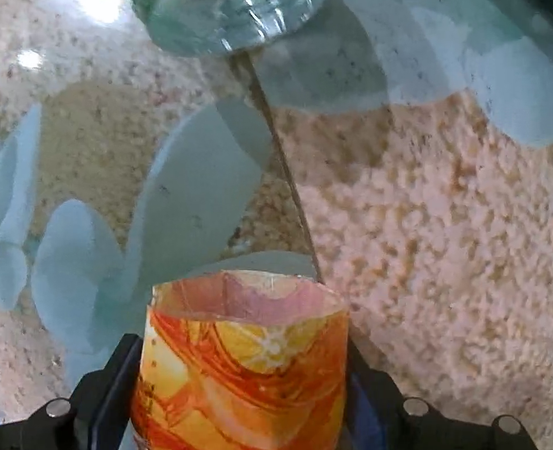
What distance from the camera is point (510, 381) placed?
121 mm

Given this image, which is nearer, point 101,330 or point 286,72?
point 286,72

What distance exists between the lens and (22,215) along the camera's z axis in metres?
0.166

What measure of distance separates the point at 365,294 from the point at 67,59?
0.615 ft

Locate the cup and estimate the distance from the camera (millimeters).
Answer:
(240, 402), 66 millimeters

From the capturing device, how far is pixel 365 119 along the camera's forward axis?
12.2 cm

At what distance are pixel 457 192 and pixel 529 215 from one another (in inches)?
1.39

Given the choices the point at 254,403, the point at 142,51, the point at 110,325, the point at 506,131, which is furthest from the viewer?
the point at 110,325

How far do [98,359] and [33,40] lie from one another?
0.200 m

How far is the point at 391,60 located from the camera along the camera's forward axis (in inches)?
4.58

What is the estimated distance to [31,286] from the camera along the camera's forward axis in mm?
173

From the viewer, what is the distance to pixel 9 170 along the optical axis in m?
0.164

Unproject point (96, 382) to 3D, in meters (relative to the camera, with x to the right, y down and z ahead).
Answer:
(-0.048, 0.043, 0.077)

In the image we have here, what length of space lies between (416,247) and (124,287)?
0.134 m

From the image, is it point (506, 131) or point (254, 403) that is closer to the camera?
point (254, 403)

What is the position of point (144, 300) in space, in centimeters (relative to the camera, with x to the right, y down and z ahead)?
(-6.3, 3.6, 15.4)

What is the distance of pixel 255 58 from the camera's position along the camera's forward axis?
12.7cm

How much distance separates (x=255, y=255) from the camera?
0.139 m
